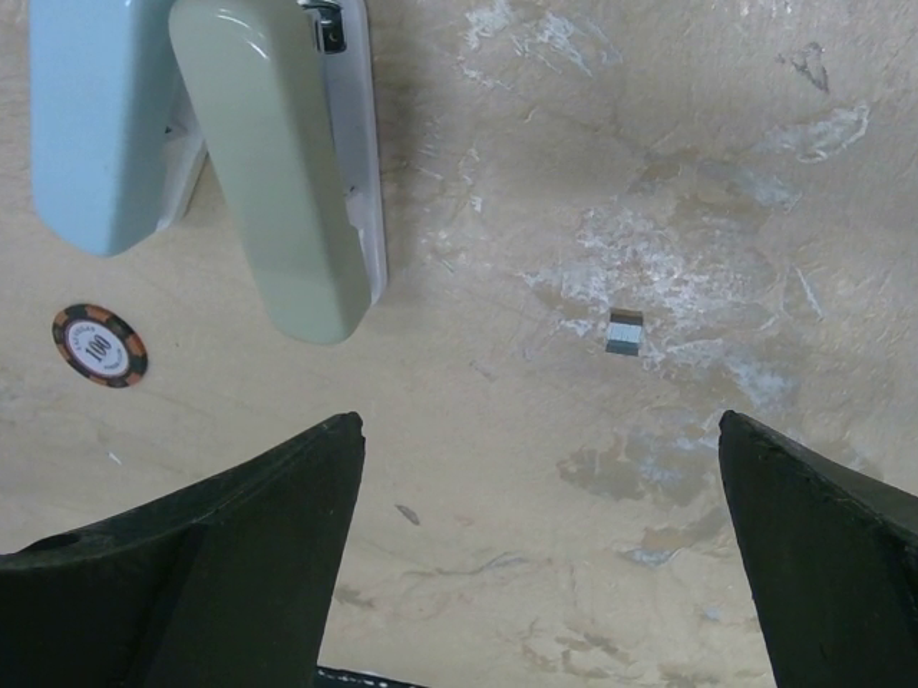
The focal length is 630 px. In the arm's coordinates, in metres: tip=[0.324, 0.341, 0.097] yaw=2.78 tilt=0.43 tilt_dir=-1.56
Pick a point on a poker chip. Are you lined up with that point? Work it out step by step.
Poker chip: pixel (99, 344)
Going straight down, the gripper lands at: (576, 329)
Error right in the image ≈ -0.201 m
Error up in the image ≈ -0.018 m
Image right, in the arm's axes = (cos(yaw), sin(yaw)) = (cos(2.78), sin(2.78)) = (-0.935, 0.354)
Image up, in the arm's axes = (-sin(yaw), cos(yaw)) = (-0.354, -0.935)
Move = error right × image right + error up × image up = -0.201 × (-0.935, 0.354) + (-0.018) × (-0.354, -0.935) = (0.194, -0.054) m
New position = tip + move = (0.324, 0.341) + (0.194, -0.054) = (0.518, 0.287) m
Distance to move = √(0.194² + (-0.054)²) = 0.201 m
Lined up (within 0.02 m)? 0.201 ≥ 0.02, so no
